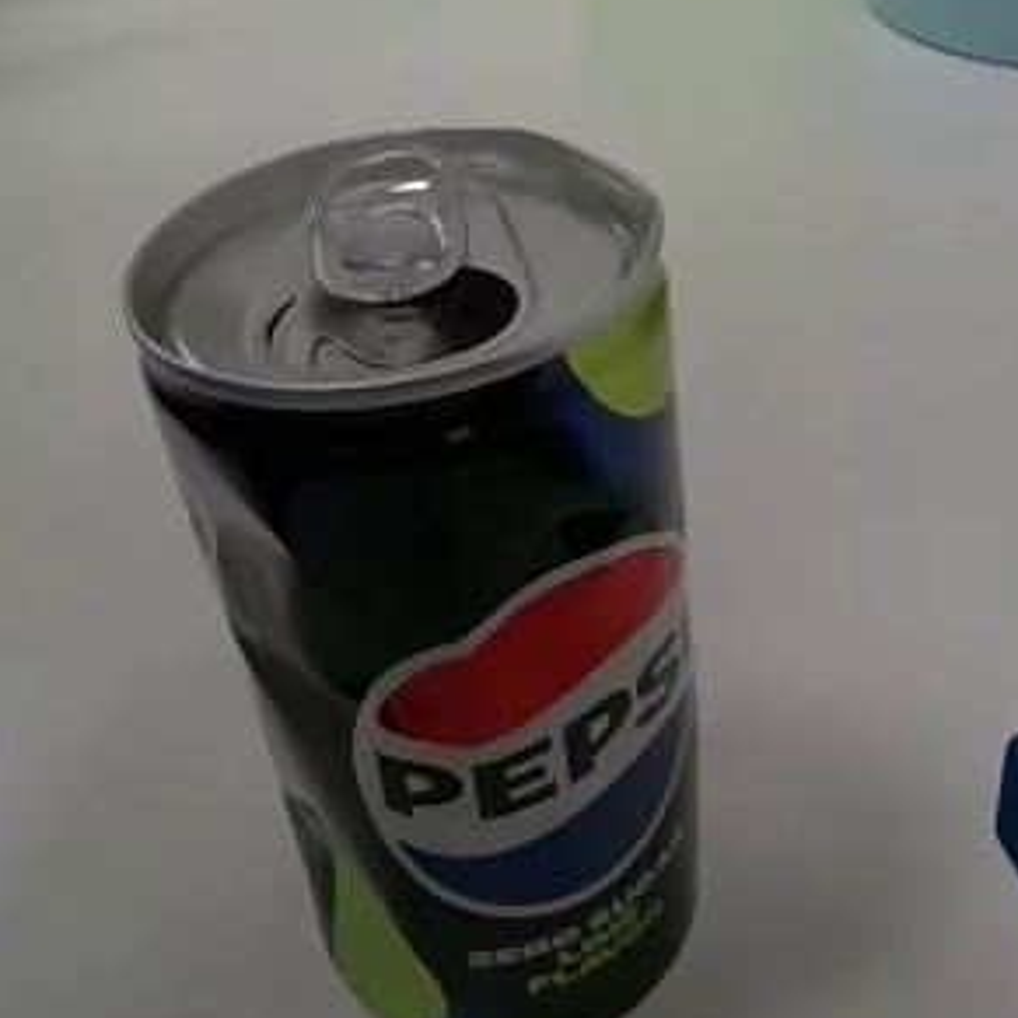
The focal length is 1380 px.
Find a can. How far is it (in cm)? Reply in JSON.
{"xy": [428, 456], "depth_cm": 11.7}
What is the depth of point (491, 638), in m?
0.13
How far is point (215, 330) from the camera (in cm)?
13.1
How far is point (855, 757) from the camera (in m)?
0.20
